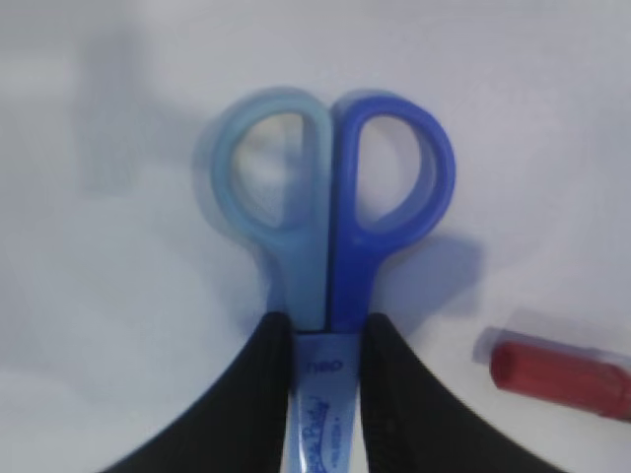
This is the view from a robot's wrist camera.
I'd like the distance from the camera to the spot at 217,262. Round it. 12 cm
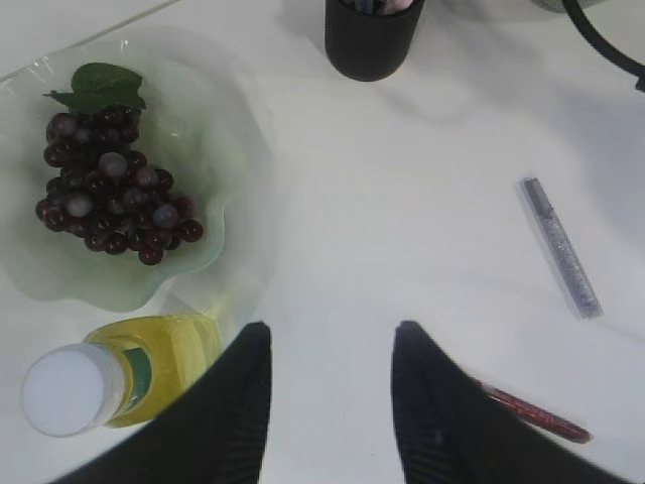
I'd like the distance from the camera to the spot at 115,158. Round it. 36 cm
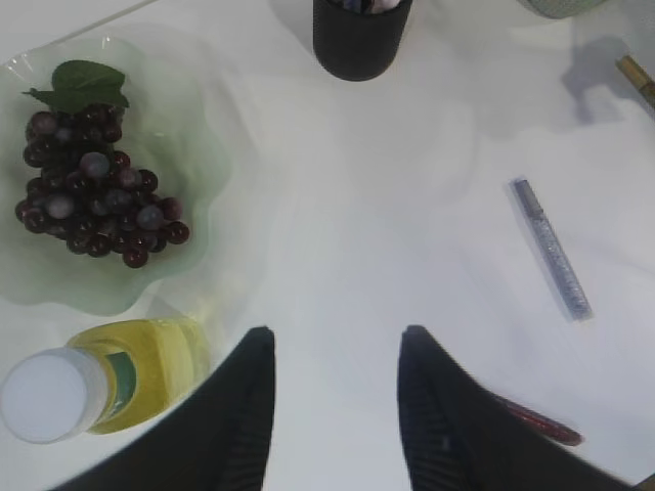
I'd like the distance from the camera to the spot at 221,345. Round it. 42 cm
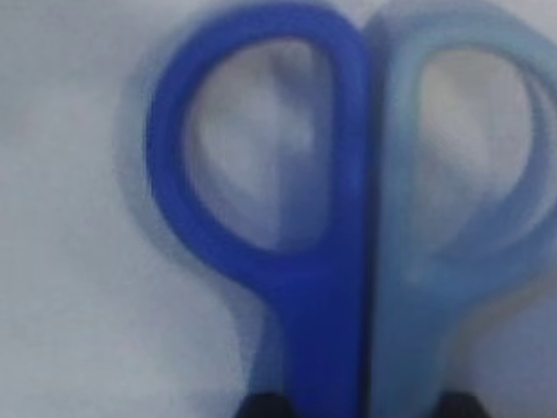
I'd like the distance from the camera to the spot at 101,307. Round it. 11 cm
